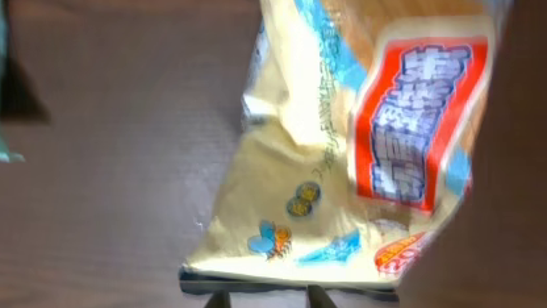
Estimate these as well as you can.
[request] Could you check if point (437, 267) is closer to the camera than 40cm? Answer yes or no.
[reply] Yes
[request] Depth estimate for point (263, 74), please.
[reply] 19.3cm
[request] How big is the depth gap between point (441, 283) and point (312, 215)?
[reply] 7.4cm
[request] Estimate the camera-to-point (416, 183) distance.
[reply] 18.8cm
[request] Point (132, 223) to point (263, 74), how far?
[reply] 13.3cm
